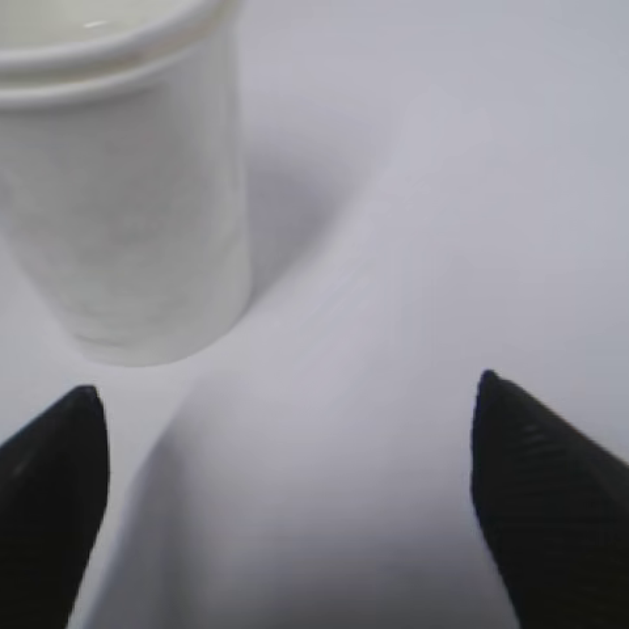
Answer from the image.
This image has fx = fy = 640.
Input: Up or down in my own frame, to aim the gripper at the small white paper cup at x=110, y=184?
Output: up
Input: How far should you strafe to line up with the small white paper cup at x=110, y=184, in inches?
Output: 1.2 inches to the left
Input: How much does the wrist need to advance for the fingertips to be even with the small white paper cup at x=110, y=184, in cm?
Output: 1.2 centimeters
